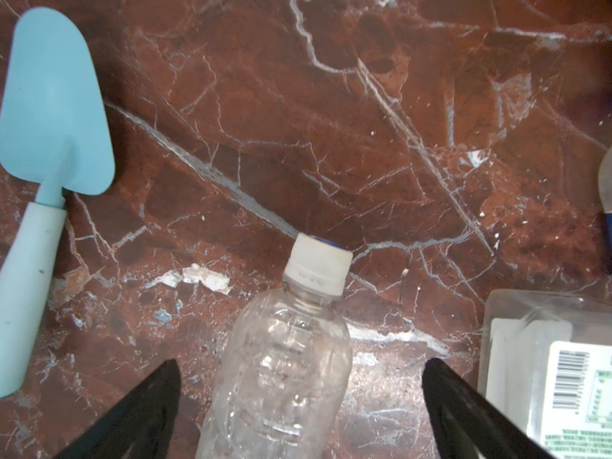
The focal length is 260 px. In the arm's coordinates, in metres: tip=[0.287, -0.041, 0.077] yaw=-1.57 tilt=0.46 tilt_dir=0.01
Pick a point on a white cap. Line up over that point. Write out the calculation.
White cap: at (317, 268)
Spot straight below the gripper: (300, 352)
Error right in the picture ≈ 0.008 m
Error up in the picture ≈ 0.033 m
Picture right, in the arm's axes = (cos(yaw), sin(yaw)) = (cos(-1.57), sin(-1.57)) = (0.001, -1.000)
Picture up, in the arm's axes = (-sin(yaw), cos(yaw)) = (1.000, 0.001)
Move = error right * picture right + error up * picture up = 0.008 * (0.001, -1.000) + 0.033 * (1.000, 0.001) = (0.033, -0.008) m
Target = tip + move = (0.287, -0.041) + (0.033, -0.008) = (0.320, -0.049) m
Length of the move = sqrt(0.033^2 + (-0.008)^2) = 0.034 m
Lined up before moving (within 0.02 m)? 0.034 >= 0.02, so no
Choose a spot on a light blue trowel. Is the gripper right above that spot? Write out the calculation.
Light blue trowel: at (52, 136)
Spot straight below the gripper: (300, 352)
Error right in the picture ≈ -0.148 m
Error up in the picture ≈ 0.103 m
Picture right, in the arm's axes = (cos(yaw), sin(yaw)) = (cos(-1.57), sin(-1.57)) = (0.001, -1.000)
Picture up, in the arm's axes = (-sin(yaw), cos(yaw)) = (1.000, 0.001)
Move = error right * picture right + error up * picture up = -0.148 * (0.001, -1.000) + 0.103 * (1.000, 0.001) = (0.103, 0.148) m
Target = tip + move = (0.287, -0.041) + (0.103, 0.148) = (0.390, 0.107) m
Length of the move = sqrt(0.103^2 + 0.148^2) = 0.180 m
Lined up (within 0.02 m)? 0.180 >= 0.02, so no
